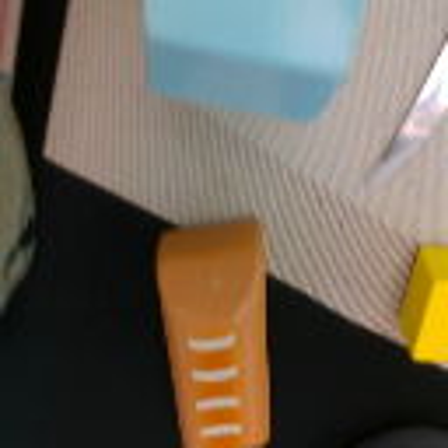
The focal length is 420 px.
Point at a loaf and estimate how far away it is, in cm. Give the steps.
Pixel: (215, 334)
Opposite edges: (167, 336), (265, 333)
Size in pixels = sqrt((265 - 167)^2 + (336 - 333)^2) = 98 px
True size ≈ 4.4 cm
Depth = focal length * true size / size in pixels = 420 * 4.4 / 98 = 18.9 cm
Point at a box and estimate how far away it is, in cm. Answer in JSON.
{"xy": [428, 302], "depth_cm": 18.8}
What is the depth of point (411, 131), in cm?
17.3
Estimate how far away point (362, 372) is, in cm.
22.2
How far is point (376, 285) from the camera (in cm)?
20.0
